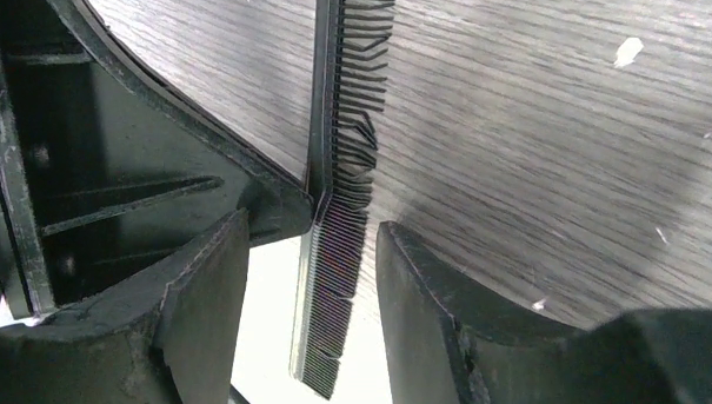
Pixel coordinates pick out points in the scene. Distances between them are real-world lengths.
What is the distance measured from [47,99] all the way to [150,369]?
0.070m

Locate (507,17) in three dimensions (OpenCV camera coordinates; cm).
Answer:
(3.4, -4.1, 11.4)

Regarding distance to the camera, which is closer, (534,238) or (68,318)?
(68,318)

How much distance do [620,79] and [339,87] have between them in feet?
0.242

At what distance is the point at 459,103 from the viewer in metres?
0.128

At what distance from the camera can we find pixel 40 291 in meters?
0.111

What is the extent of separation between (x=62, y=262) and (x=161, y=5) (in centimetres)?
12.1

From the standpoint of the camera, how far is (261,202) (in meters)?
0.147

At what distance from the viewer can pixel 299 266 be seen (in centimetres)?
18.5

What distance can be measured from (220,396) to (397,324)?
0.163ft

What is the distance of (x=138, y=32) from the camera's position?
0.211 metres

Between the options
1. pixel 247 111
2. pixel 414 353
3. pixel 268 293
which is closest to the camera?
pixel 414 353

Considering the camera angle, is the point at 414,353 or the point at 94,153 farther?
the point at 94,153

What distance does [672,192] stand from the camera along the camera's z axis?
4.14 inches

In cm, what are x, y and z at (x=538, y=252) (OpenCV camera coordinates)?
(4.3, 1.2, 12.7)

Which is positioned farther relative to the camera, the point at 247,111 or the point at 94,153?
the point at 247,111

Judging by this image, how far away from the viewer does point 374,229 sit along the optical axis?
0.157 meters

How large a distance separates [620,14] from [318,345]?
0.468 ft

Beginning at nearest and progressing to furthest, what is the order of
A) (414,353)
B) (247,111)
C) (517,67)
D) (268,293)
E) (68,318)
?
(68,318) < (414,353) < (517,67) < (247,111) < (268,293)

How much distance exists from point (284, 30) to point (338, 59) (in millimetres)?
24

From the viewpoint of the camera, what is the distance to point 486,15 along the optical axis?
11.7 cm

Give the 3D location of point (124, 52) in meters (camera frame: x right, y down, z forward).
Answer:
(-0.054, -0.035, 0.112)

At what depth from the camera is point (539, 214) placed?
12.3 cm
